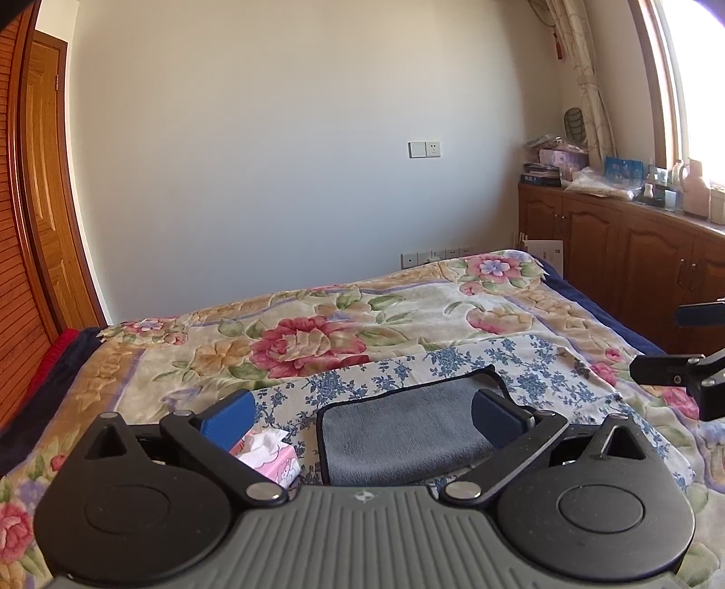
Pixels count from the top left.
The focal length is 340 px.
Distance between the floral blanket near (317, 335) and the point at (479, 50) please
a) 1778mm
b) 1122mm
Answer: a) 1778mm
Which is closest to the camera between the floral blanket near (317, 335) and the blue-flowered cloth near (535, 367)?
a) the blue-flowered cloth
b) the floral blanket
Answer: a) the blue-flowered cloth
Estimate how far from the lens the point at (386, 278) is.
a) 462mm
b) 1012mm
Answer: b) 1012mm
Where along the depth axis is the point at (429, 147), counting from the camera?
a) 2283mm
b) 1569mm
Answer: b) 1569mm
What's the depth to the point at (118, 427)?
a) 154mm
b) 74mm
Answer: b) 74mm
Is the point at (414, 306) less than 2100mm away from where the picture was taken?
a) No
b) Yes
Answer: b) Yes
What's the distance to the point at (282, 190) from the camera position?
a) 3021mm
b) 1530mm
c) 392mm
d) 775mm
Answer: b) 1530mm
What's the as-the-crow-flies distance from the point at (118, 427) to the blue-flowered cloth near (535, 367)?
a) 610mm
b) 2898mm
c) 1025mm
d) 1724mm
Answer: a) 610mm
